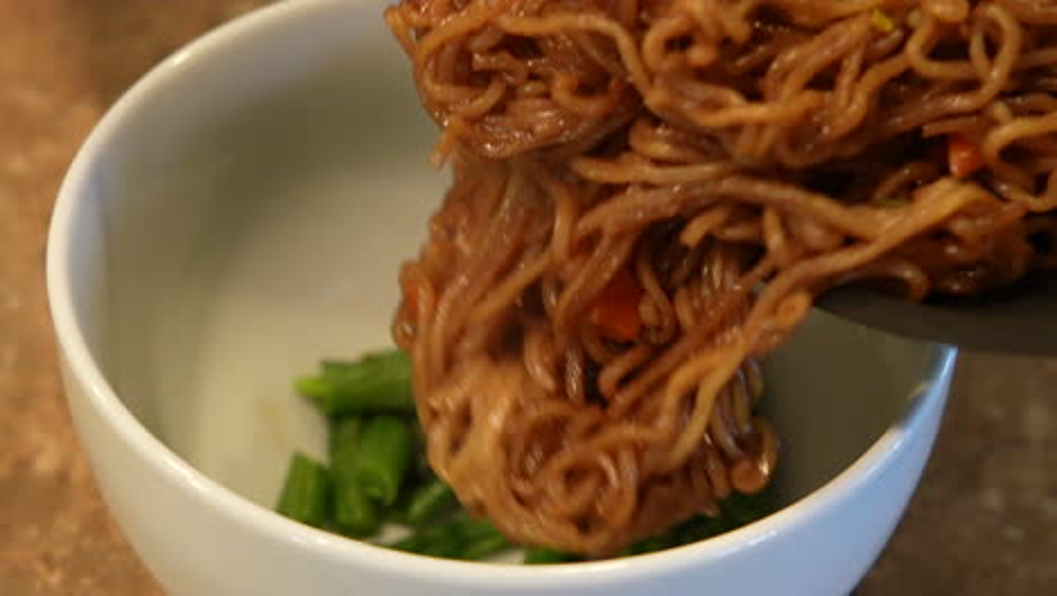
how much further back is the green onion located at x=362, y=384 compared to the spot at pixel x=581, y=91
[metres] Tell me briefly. Approximately 0.083 m.
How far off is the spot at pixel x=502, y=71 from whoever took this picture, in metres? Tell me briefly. Somewhere near 0.326 m.
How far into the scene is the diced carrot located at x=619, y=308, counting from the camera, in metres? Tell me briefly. 0.330 m from the camera.
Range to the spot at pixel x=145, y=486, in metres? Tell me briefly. Roughly 0.314 m from the viewpoint.
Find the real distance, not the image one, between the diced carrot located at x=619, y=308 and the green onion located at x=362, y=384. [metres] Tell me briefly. Roughly 0.088 m in a straight line.
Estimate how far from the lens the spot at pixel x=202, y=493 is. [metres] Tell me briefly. Approximately 0.306 m.
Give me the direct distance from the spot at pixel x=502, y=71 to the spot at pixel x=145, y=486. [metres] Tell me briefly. Around 0.085 m, point to point.
